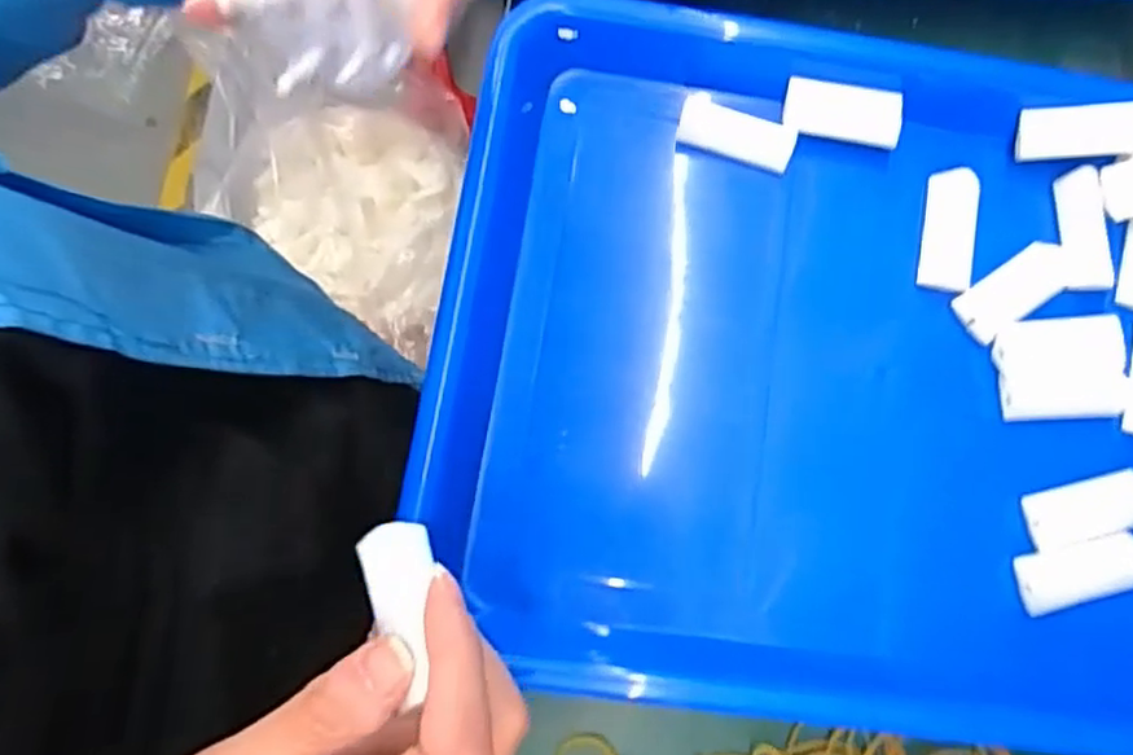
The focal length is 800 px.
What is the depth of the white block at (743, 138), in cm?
31.8
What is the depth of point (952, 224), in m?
0.311
